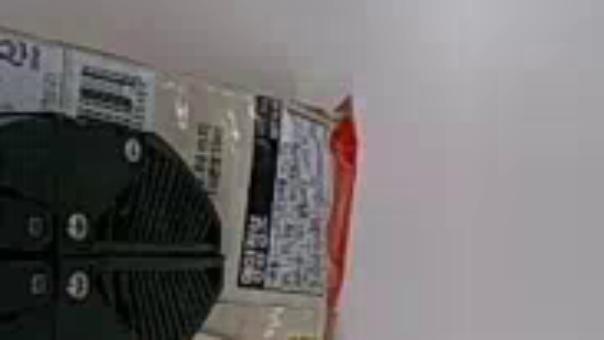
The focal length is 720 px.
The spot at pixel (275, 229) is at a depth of 9.7 inches.
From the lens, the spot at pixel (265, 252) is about 9.6 inches away.
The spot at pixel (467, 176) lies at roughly 12.7 inches from the camera.
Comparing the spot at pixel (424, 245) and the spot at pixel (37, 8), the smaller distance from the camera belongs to the spot at pixel (37, 8).
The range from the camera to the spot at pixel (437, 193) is 12.3 inches.
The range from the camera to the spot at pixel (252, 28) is 11.3 inches.
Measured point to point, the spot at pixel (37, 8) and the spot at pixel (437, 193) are 6.5 inches apart.
